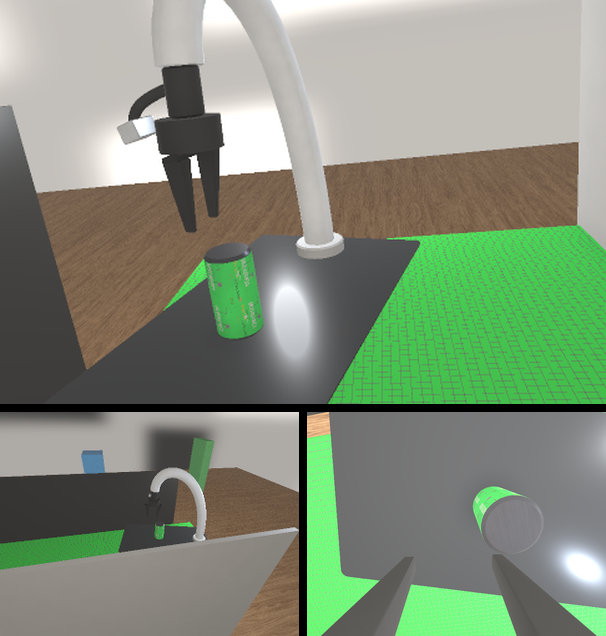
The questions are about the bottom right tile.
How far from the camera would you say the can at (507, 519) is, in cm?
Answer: about 17.4 cm
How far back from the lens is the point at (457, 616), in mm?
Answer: about 368 mm
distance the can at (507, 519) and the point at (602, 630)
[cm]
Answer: about 40.9 cm
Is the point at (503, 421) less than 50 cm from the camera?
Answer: yes
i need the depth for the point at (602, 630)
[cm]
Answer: about 37.2 cm
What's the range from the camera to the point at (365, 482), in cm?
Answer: about 28.5 cm
